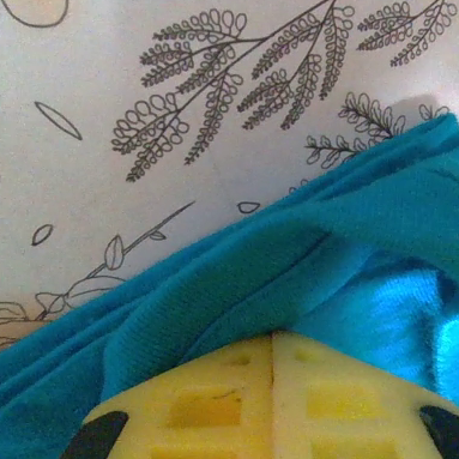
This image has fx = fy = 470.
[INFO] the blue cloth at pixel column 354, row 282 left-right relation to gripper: right
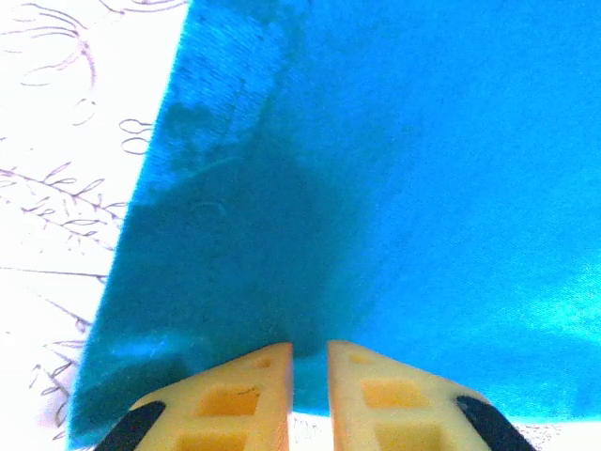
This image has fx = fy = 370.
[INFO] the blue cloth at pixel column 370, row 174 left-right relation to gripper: right
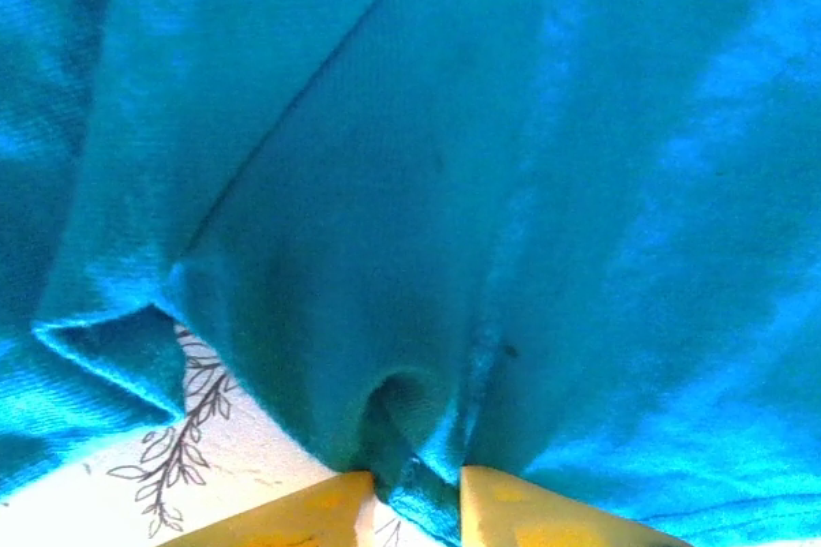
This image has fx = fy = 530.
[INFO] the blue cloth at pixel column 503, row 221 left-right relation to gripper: right
